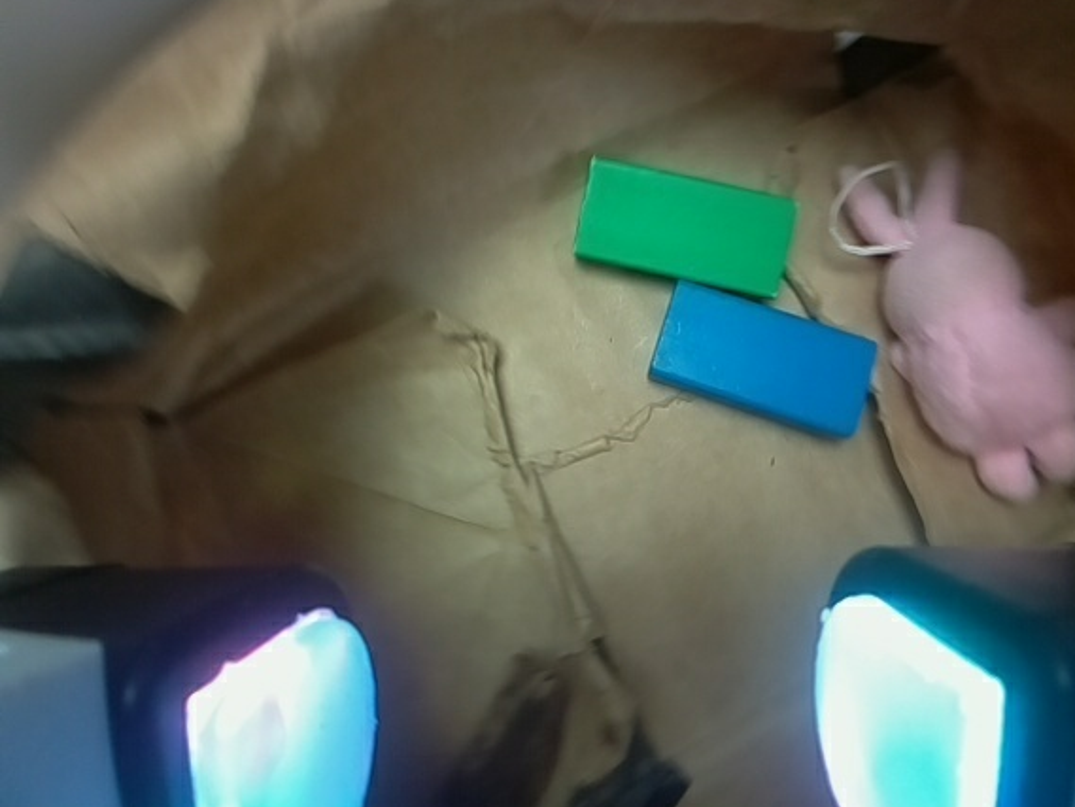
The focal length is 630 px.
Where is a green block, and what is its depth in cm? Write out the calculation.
Position in the image: (648, 220)
Endpoints: (581, 206), (787, 250)
Size in the image = sqrt((787 - 581)**2 + (250 - 206)**2) = 211 px
Actual size ~ 6.1 cm
Distance = focal length * actual size / size in the image = 630 * 6.1 / 211 = 18.2 cm
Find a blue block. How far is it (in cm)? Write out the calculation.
Position in the image: (779, 365)
Endpoints: (664, 329), (865, 393)
Size in the image = sqrt((865 - 664)**2 + (393 - 329)**2) = 211 px
Actual size ~ 6.0 cm
Distance = focal length * actual size / size in the image = 630 * 6.0 / 211 = 17.9 cm
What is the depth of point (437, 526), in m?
0.184
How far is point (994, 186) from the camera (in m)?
0.177
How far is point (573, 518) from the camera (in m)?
0.187
